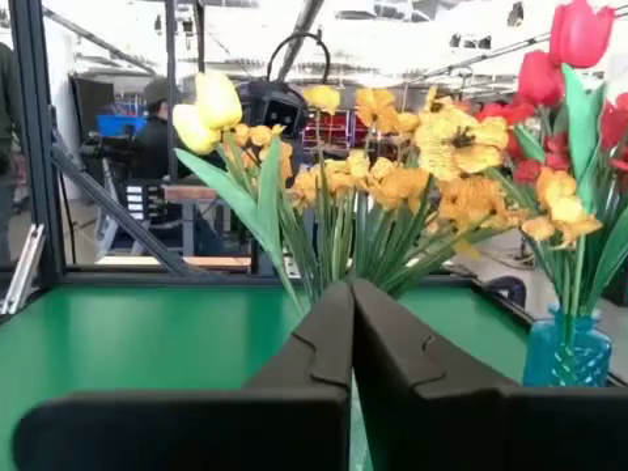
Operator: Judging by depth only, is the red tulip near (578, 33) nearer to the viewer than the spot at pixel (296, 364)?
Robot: Nope.
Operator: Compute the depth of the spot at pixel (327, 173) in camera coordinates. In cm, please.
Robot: 30.1 centimeters.
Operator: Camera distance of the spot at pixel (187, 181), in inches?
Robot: 82.6 inches.
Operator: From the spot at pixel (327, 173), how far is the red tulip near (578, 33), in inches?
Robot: 7.5 inches.
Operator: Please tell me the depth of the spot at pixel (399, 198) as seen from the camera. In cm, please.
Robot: 24.1 centimeters.
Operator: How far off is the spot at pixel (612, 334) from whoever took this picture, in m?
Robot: 2.610 meters.
